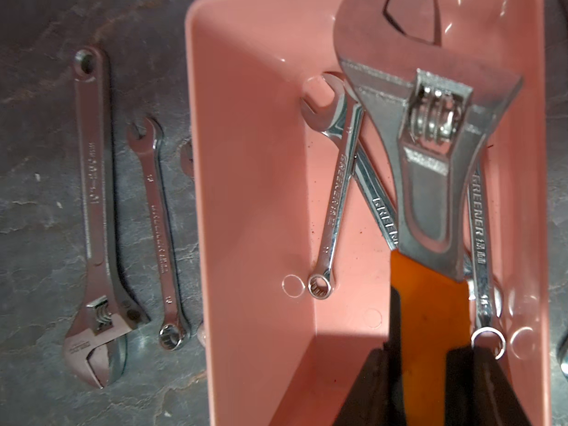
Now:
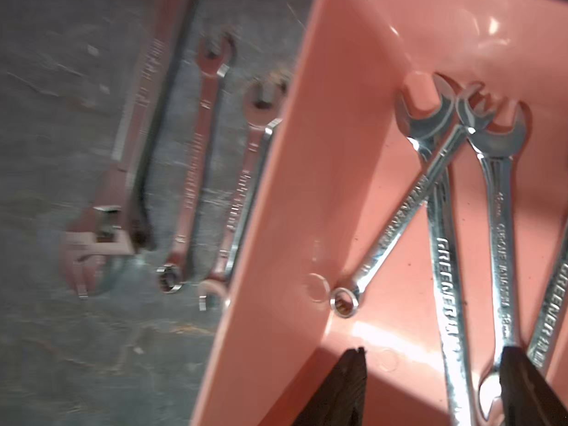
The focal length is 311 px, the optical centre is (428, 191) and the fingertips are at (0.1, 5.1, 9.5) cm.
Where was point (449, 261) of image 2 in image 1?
[388, 214]
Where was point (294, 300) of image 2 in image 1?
[277, 305]
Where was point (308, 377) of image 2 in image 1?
[312, 359]
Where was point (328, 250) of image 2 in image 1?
[292, 251]
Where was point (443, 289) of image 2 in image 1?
[392, 238]
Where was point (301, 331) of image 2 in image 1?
[293, 328]
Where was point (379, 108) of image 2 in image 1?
[291, 118]
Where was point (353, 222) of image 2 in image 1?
[305, 220]
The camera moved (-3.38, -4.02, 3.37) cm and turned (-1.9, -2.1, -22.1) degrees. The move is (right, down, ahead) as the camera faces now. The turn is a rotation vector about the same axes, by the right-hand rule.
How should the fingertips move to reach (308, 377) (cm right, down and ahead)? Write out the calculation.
Match in image 1: (312, 359)
Lens distortion: small
Without the rotation = (312, 359) rotated by (1.9, 2.1, 22.1) degrees = (275, 292)
Shift in y = 292 - 377 = -85 px
Pixels from centre = 292 - 191 = 101 px
Depth = (focal length × move down - pixels from centre × move ahead) / shift = (311 × (-4.02) - 101 × 3.37) / (-85) = (-1250.22 - 340.37) / (-85) = -1590.59 / (-85) = 18.7 cm
Right of the camera ≈ -7.3 cm
Down from the camera ≈ 10.4 cm
From the fingertips = (right, down, depth) - fingertips = (-7.3, 10.4, 18.7) - (0.1, 5.1, 9.5) = (-7.4, 5.3, 9.2) cm
Would the fingertips close on that exact spot? no
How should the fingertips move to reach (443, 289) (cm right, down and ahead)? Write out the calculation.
Match in image 1: (392, 238)
Lens distortion: small
Without the rotation = (392, 238) rotated by (1.9, 2.1, 22.1) degrees = (390, 213)
Shift in y = 213 - 289 = -76 px
Pixels from centre = 213 - 191 = 22 px
Depth = (focal length × move down - pixels from centre × move ahead) / shift = (311 × (-4.02) - 22 × 3.37) / (-76) = (-1250.22 - 74.14) / (-76) = -1324.36 / (-76) = 17.4 cm
Right of the camera ≈ 0.8 cm
Down from the camera ≈ 5.1 cm
From the fingertips = (right, down, depth) - fingertips = (0.8, 5.1, 17.4) - (0.1, 5.1, 9.5) = (0.7, 0.0, 7.9) cm
Would the fingertips close on that exact spot? no
